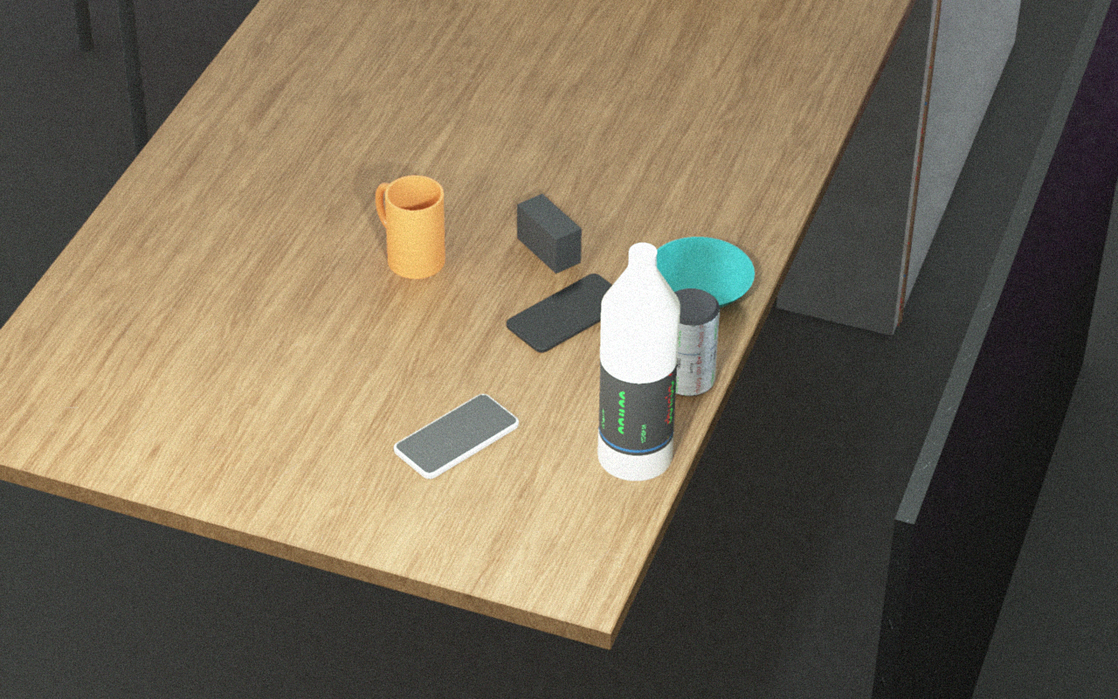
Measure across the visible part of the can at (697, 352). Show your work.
Actual span ≈ 13.1 cm
Opposite edges: (696, 288), (698, 394)
Span in pixels = √((698 − 696)² + (394 − 288)²) = 106 px
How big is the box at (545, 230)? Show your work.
Actual span ≈ 10.8 cm
Opposite edges: (517, 204), (580, 261)
Span in pixels = √((580 − 517)² + (261 − 204)²) = 85 px
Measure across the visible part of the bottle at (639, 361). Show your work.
Actual span ≈ 8.6 cm
Opposite edges: (600, 360), (676, 363)
Span in pixels = √((676 − 600)² + (363 − 360)²) = 76 px
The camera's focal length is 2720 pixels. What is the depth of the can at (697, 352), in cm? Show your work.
Distance from the camera = focal length × actual span / span in pixels = 2720 × 13.1 / 106 = 336.2 cm
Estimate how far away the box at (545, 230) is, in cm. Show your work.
Distance from the camera = focal length × actual span / span in pixels = 2720 × 10.8 / 85 = 345.6 cm
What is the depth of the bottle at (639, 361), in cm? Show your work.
Distance from the camera = focal length × actual span / span in pixels = 2720 × 8.6 / 76 = 307.8 cm
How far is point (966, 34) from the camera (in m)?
4.499
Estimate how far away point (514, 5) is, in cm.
388.9
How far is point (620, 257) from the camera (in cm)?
347.4
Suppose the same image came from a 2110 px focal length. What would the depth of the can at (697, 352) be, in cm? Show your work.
Distance from the camera = focal length × actual span / span in pixels = 2110 × 13.1 / 106 = 260.8 cm
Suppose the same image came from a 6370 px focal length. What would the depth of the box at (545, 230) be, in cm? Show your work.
Distance from the camera = focal length × actual span / span in pixels = 6370 × 10.8 / 85 = 809.4 cm
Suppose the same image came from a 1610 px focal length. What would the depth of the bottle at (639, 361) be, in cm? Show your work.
Distance from the camera = focal length × actual span / span in pixels = 1610 × 8.6 / 76 = 182.2 cm
